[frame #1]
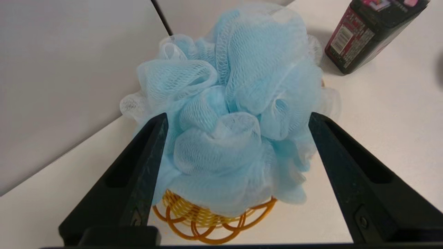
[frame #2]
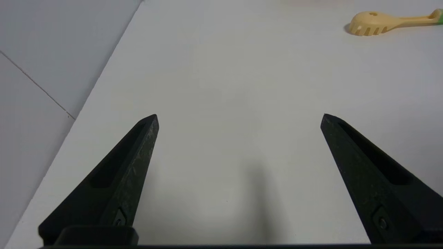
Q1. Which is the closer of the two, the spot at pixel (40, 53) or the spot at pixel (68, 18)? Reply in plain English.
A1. In this photo, of the spot at pixel (40, 53) and the spot at pixel (68, 18), the one closer to the camera is the spot at pixel (40, 53).

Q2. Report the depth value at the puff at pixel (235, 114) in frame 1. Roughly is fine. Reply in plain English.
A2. The camera sees the puff at pixel (235, 114) in frame 1 at a depth of 12cm.

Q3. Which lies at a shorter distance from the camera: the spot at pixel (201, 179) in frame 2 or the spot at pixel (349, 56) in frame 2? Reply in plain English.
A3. Looking at the spot at pixel (201, 179) in frame 2 and the spot at pixel (349, 56) in frame 2, what sits nearer the lens is the spot at pixel (201, 179) in frame 2.

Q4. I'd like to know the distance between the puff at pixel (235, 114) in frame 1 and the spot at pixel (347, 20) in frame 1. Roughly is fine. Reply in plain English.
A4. The distance of the puff at pixel (235, 114) in frame 1 from the spot at pixel (347, 20) in frame 1 is about 16cm.

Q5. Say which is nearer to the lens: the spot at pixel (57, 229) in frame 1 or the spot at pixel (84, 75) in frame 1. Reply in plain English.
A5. Of the spot at pixel (57, 229) in frame 1 and the spot at pixel (84, 75) in frame 1, the lower depth value goes to the spot at pixel (84, 75) in frame 1.

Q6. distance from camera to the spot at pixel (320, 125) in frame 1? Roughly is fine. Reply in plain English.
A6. The range from the camera to the spot at pixel (320, 125) in frame 1 is 11cm.

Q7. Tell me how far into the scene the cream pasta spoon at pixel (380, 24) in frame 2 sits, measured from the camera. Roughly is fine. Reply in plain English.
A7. The depth of the cream pasta spoon at pixel (380, 24) in frame 2 is 29cm.

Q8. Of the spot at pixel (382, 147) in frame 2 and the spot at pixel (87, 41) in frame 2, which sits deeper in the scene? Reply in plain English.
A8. Of the two, the spot at pixel (382, 147) in frame 2 and the spot at pixel (87, 41) in frame 2, the farther is the spot at pixel (87, 41) in frame 2.

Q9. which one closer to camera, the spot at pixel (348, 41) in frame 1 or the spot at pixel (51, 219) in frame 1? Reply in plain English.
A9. Of the spot at pixel (348, 41) in frame 1 and the spot at pixel (51, 219) in frame 1, nearest the camera position is the spot at pixel (348, 41) in frame 1.

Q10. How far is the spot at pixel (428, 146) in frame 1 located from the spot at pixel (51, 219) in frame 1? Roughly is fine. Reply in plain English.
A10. The real-world distance between the spot at pixel (428, 146) in frame 1 and the spot at pixel (51, 219) in frame 1 is approximately 41cm.

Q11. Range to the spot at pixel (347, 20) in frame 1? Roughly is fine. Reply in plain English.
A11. The spot at pixel (347, 20) in frame 1 appears at a camera distance of 20cm.

